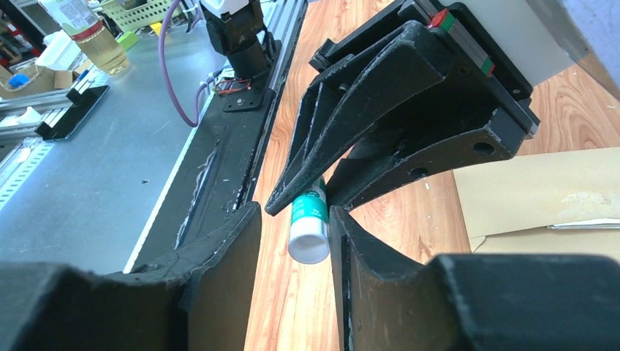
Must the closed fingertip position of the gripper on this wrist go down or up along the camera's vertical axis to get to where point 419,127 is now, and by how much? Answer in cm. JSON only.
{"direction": "up", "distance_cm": 4.0}

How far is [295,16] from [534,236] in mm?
618

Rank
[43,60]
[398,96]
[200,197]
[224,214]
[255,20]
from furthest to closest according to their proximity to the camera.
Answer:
[43,60]
[255,20]
[200,197]
[224,214]
[398,96]

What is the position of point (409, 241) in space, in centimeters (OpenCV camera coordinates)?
(10.3, 6.8, 31.3)

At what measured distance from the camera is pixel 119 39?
840 mm

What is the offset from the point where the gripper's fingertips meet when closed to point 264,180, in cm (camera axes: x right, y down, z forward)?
(-5.0, -0.8, 26.7)

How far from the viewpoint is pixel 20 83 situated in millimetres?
2487

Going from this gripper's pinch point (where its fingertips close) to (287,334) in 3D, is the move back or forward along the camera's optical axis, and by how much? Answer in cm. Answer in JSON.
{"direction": "forward", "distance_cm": 14.2}

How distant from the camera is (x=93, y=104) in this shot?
0.68m

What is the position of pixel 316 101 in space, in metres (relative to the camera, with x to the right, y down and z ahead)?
(0.006, -0.039, 0.171)

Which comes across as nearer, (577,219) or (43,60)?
(577,219)

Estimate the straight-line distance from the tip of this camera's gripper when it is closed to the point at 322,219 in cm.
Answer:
1.4

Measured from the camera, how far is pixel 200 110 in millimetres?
557

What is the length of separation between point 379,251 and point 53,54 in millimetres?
3280

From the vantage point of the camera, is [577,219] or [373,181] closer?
[373,181]

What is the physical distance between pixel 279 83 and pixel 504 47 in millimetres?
459

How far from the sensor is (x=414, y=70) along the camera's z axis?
110mm

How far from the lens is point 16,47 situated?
3.69 m

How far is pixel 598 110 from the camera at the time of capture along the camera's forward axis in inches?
13.48

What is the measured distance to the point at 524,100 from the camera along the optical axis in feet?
0.43

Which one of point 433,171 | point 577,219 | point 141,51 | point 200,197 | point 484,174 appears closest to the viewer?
point 433,171

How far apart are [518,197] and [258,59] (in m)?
0.43

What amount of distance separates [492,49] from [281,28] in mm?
627

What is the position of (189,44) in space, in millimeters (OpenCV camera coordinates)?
(-280, -309, 746)

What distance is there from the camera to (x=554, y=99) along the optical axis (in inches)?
14.45

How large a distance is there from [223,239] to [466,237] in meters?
0.27
